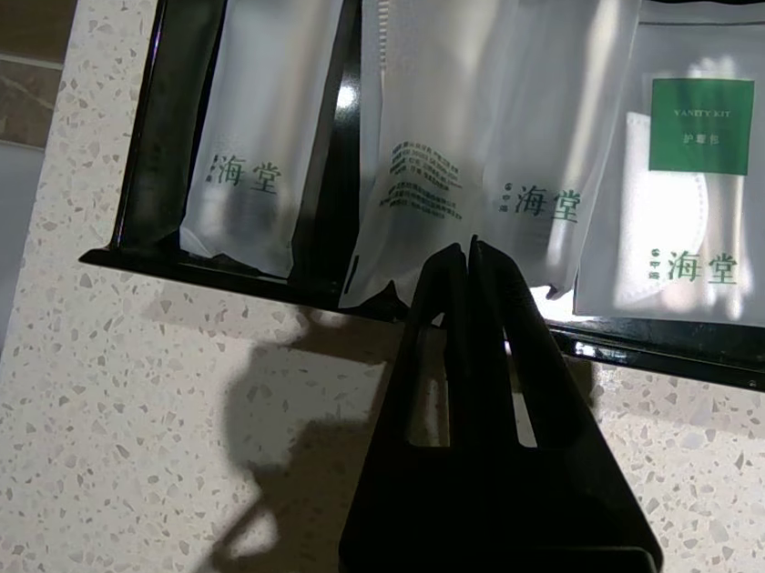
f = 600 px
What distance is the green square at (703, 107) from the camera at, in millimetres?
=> Approximately 172 millimetres.
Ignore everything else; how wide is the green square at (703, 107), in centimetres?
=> Approximately 2.8 centimetres.
